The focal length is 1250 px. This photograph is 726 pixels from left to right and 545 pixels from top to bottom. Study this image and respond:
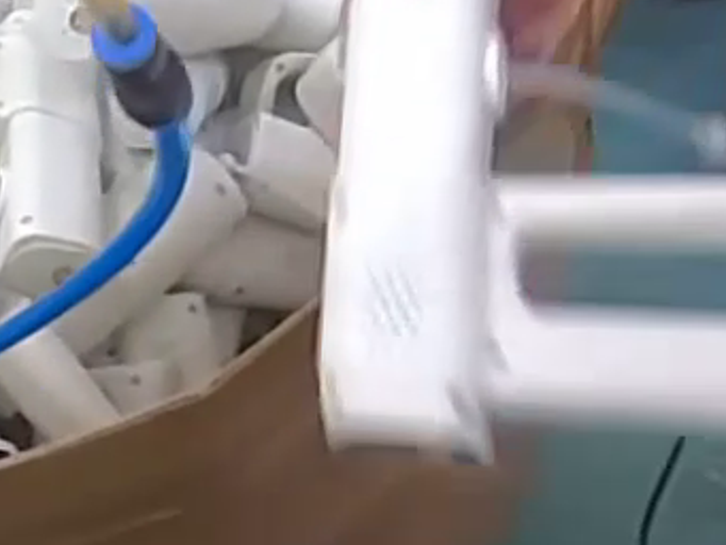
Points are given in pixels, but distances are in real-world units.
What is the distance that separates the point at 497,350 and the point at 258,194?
36.5 centimetres

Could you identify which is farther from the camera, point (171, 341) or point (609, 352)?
point (171, 341)

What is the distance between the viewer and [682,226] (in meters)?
0.480

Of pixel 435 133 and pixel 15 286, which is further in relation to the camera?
pixel 15 286

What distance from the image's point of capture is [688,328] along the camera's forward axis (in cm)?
46.7

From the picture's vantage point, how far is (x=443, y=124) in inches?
19.88

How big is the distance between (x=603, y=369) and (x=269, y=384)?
0.196 m

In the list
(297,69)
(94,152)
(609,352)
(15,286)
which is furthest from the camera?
(297,69)

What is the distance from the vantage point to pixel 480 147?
505mm

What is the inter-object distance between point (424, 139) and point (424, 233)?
0.126 feet

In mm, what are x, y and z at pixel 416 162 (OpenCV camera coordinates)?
(21, -43, 501)

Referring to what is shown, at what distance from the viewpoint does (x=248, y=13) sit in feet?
2.866

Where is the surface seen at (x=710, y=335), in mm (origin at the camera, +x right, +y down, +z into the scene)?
(124, 23, 464)

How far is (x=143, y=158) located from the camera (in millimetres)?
815

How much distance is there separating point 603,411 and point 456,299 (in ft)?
0.226

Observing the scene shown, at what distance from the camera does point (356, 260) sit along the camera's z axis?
49.1 centimetres

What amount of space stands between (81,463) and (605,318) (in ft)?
0.819

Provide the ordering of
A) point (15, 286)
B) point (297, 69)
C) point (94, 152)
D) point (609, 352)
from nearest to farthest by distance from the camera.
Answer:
point (609, 352)
point (15, 286)
point (94, 152)
point (297, 69)

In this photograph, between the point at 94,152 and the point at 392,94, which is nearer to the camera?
the point at 392,94

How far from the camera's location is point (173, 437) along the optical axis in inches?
23.25

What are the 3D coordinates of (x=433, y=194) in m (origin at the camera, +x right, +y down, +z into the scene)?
(0.027, -0.031, 0.498)

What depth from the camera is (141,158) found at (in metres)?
0.815

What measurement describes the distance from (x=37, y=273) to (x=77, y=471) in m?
0.167
